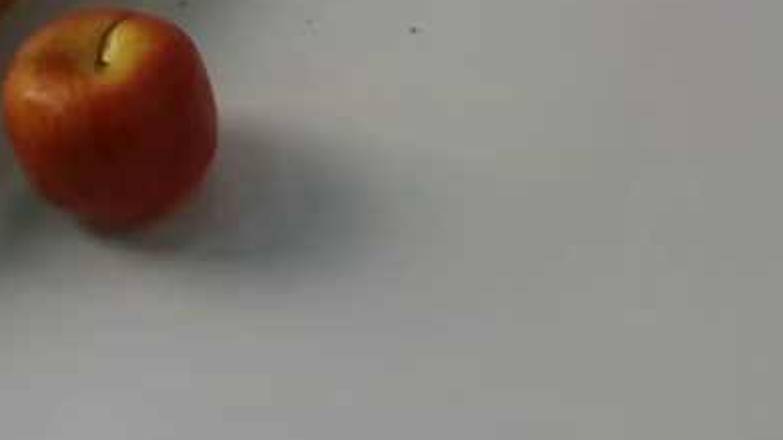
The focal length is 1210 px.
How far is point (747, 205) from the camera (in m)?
0.468
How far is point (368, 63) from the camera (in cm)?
53.4
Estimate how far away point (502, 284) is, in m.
0.452
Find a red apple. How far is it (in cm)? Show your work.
Pixel: (107, 93)
Edge pixels: (77, 14), (146, 220)
Apparent size = √((146 − 77)² + (220 − 14)²) = 217 px
Real size ≈ 8.3 cm
Distance = focal length × real size / apparent size = 1210 × 8.3 / 217 = 46.3 cm
